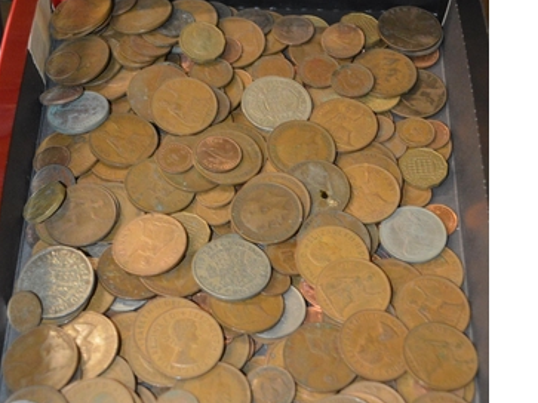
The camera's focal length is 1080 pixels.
What's the actual width across the silver-coloured coin located at (231, 268)? Report lengths in cm. Digits only. 3.2
For a two-finger grasp, how wide is the large bronze coin located at (40, 359)? Report lengths in cm. Digits only. 3.0
Looking at this picture, how long is the dark grey coin located at (79, 114)? Report lengths in cm. Digits only. 2.8
Camera distance of the dark grey coin located at (79, 114)? Report lengths in cm. Digits only. 47.8
